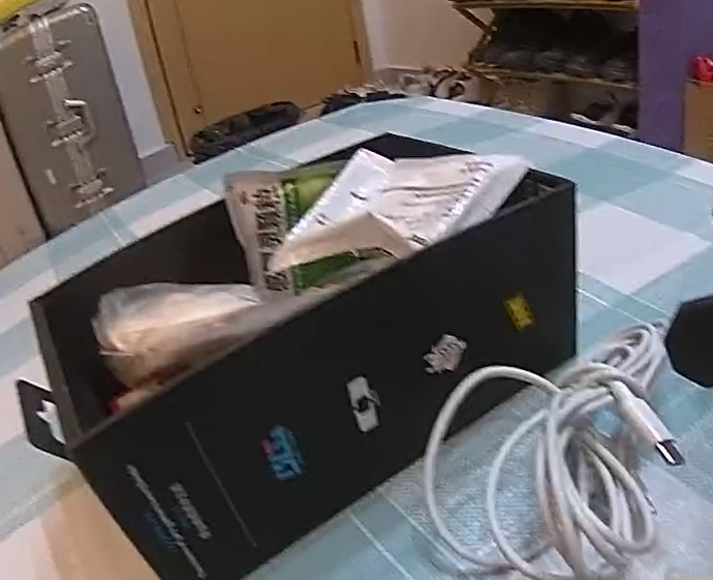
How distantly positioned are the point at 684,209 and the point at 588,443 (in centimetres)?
23.4

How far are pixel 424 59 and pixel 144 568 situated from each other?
2.512 m

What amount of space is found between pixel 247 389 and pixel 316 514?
55mm

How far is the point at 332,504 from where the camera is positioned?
7.68 inches

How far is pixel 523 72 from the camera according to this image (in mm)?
1697

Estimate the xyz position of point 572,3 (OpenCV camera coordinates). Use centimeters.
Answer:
(49.0, -75.3, 143.1)

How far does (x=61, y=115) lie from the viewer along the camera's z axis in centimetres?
169.0

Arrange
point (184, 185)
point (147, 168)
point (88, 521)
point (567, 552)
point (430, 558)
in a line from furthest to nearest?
point (147, 168)
point (184, 185)
point (88, 521)
point (430, 558)
point (567, 552)

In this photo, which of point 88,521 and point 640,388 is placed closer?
point 640,388

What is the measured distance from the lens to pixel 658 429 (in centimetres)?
15.7

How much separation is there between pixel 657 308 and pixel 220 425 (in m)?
0.197

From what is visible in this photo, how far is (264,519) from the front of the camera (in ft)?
0.595

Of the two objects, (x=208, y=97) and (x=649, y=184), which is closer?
(x=649, y=184)

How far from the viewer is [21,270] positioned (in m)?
0.518

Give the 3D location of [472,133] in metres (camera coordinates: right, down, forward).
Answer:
(0.091, -0.133, 0.519)

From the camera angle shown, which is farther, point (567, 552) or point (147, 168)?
point (147, 168)

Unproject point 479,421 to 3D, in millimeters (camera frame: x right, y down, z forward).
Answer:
(44, 47, 222)

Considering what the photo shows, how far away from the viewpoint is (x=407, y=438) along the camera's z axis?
205 millimetres

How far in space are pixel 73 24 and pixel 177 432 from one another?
185.5 centimetres

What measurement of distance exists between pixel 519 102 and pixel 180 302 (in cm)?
184.5

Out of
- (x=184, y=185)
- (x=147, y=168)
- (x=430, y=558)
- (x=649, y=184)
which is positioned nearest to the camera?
(x=430, y=558)

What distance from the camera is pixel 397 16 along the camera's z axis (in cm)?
249.4

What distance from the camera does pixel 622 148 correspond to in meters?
0.444
